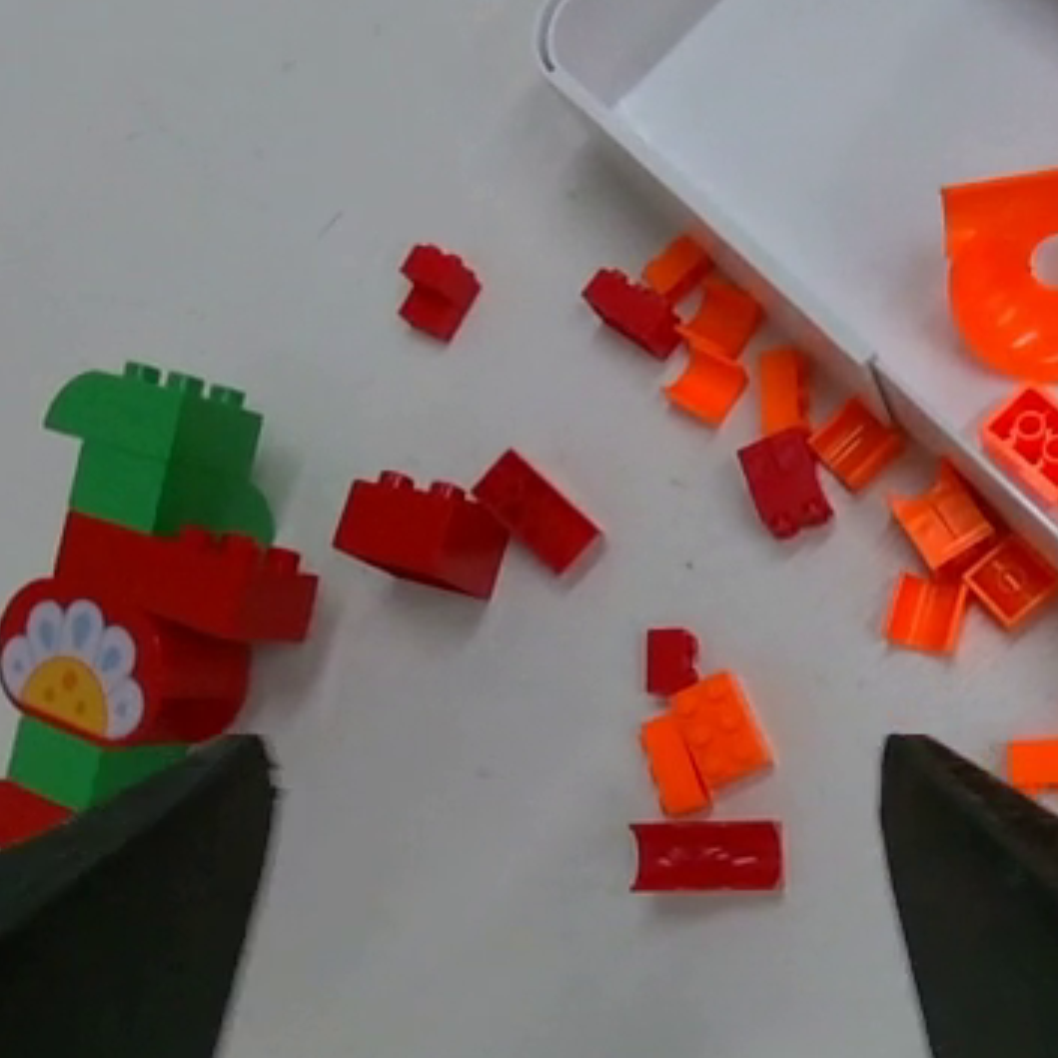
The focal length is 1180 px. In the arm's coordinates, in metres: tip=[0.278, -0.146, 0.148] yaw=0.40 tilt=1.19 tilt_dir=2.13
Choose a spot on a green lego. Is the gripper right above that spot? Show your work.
Green lego: pixel (70, 771)
Spot straight below the gripper: (808, 844)
Offset right in the picture ≈ -0.187 m
Offset up in the picture ≈ 0.023 m
Picture right, in the arm's axes = (cos(yaw), sin(yaw)) = (cos(0.40), sin(0.40)) = (0.921, 0.389)
Picture up, in the arm's axes = (-sin(yaw), cos(yaw)) = (-0.389, 0.921)
Move = offset right · picture right + offset up · picture up = -0.187 · (0.921, 0.389) + 0.023 · (-0.389, 0.921) = (-0.181, -0.052) m
New position = tip + move = (0.278, -0.146) + (-0.181, -0.052) = (0.097, -0.198) m
Length of the move = √((-0.181)² + (-0.052)²) = 0.188 m
Lined up (within 0.02 m)? 0.188 ≥ 0.02, so no
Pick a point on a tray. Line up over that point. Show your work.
Tray: pixel (807, 61)
Spot straight below the gripper: (808, 844)
Offset right in the picture ≈ 0.014 m
Offset up in the picture ≈ 0.200 m
Picture right, in the arm's axes = (cos(yaw), sin(yaw)) = (cos(0.40), sin(0.40)) = (0.921, 0.389)
Picture up, in the arm's axes = (-sin(yaw), cos(yaw)) = (-0.389, 0.921)
Move = offset right · picture right + offset up · picture up = 0.014 · (0.921, 0.389) + 0.200 · (-0.389, 0.921) = (-0.065, 0.190) m
New position = tip + move = (0.278, -0.146) + (-0.065, 0.190) = (0.213, 0.044) m
Length of the move = √((-0.065)² + 0.190²) = 0.201 m
Lined up before the move (within 0.02 m)? 0.201 ≥ 0.02, so no
